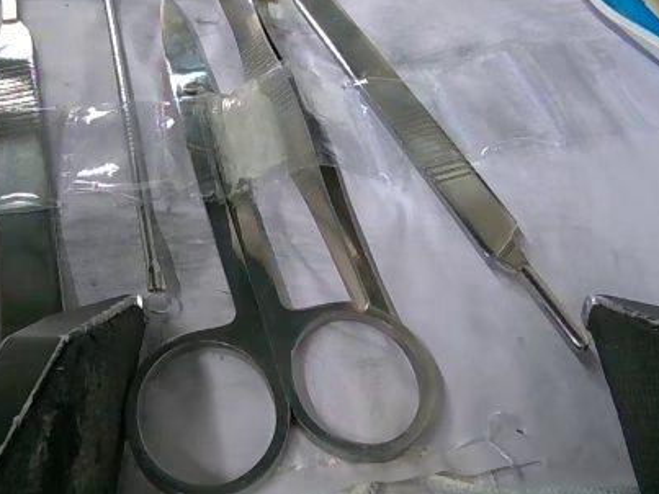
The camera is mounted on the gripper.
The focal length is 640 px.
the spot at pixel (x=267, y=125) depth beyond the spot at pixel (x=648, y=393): 39 mm.
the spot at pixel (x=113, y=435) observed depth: 81 mm.
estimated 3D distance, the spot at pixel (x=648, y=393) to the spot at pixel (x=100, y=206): 92 mm.
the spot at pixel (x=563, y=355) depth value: 98 mm.
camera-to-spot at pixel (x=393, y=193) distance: 117 mm.
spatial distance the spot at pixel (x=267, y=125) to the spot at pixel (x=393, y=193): 28 mm.
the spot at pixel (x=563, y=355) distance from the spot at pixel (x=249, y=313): 49 mm.
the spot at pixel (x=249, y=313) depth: 101 mm.
